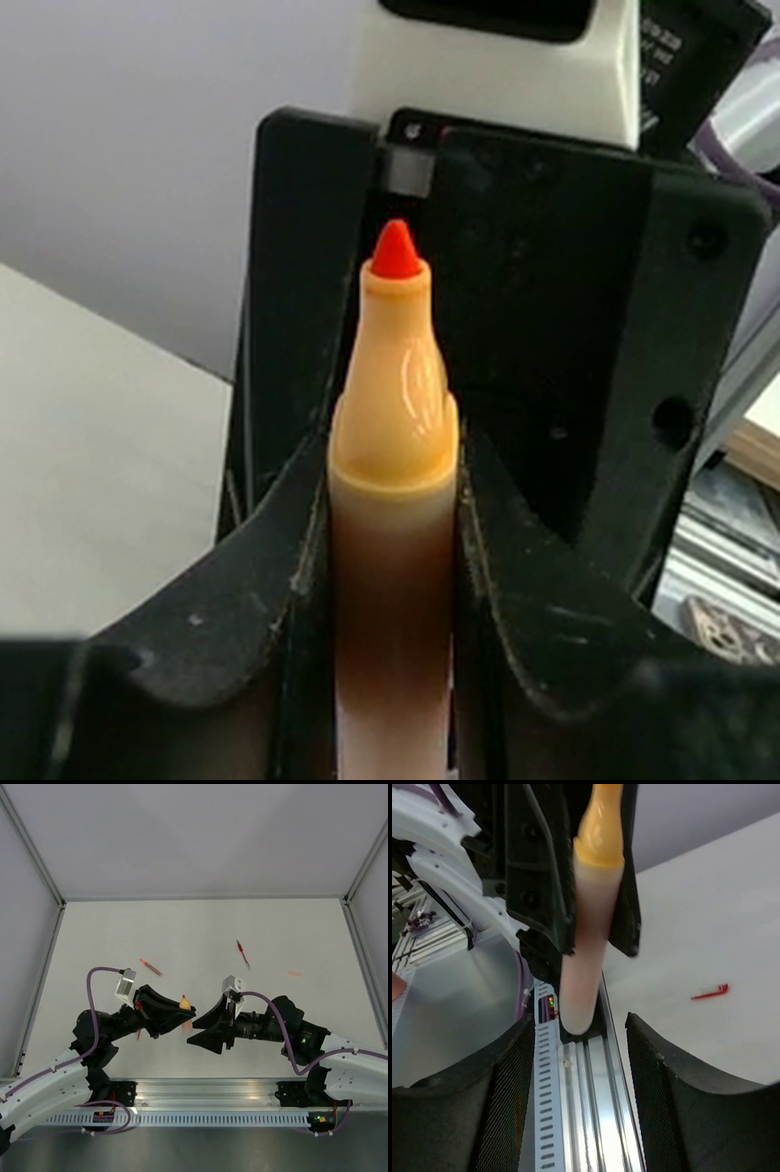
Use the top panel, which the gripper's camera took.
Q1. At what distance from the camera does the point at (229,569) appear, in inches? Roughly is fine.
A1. 4 in or so.

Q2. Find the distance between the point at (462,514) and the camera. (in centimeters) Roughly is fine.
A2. Its depth is about 12 cm.

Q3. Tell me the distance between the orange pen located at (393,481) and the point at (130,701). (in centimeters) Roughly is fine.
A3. Close to 8 cm.

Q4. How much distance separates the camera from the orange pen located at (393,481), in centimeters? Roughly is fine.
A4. 12 cm from the camera.

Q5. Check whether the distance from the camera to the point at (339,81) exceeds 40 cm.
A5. yes

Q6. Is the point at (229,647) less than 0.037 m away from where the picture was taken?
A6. no

